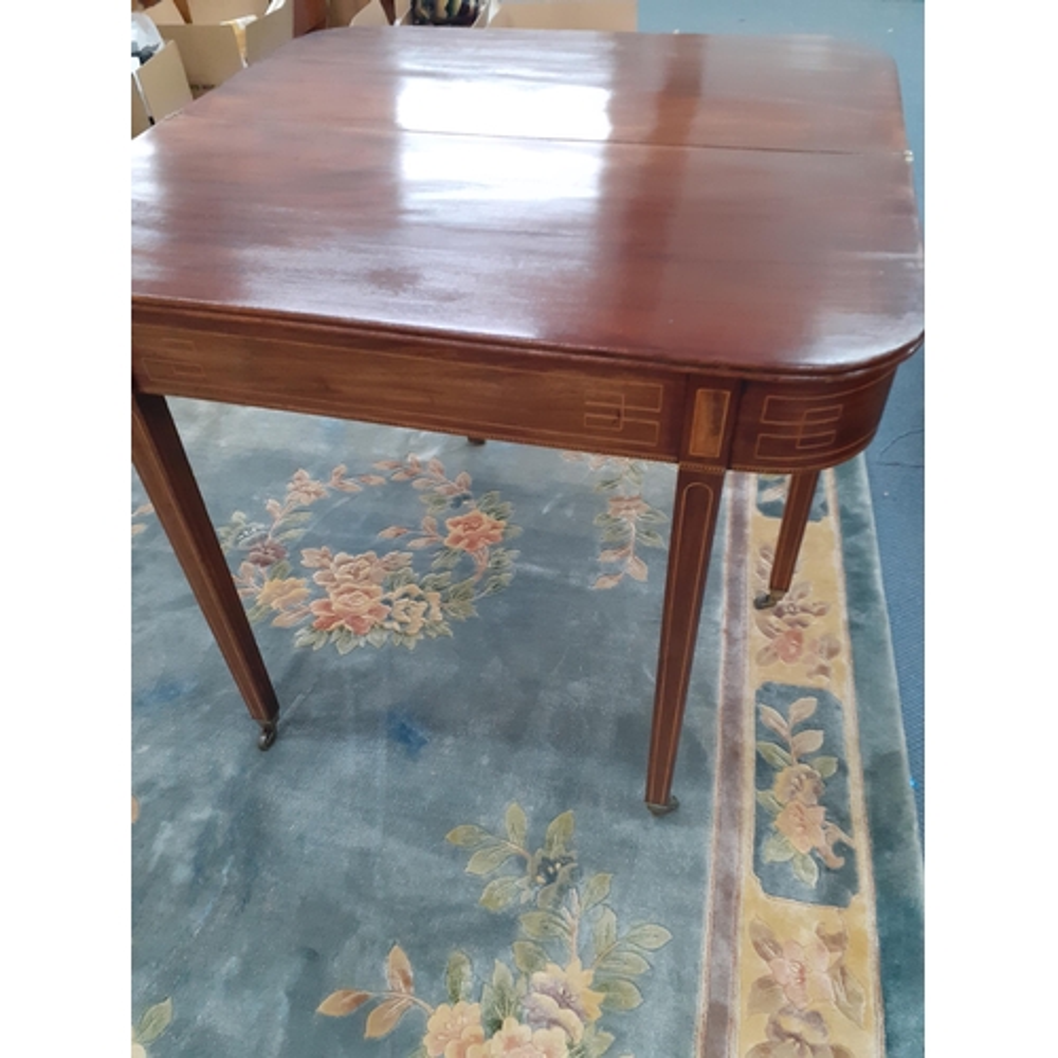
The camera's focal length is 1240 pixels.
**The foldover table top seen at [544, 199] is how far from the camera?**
Around 1.50 meters.

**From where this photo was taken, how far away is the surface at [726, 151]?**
Around 1.60 meters.

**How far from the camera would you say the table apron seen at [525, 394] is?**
Around 1.35 meters.

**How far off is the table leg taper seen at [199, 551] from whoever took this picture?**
Around 1.68 meters.

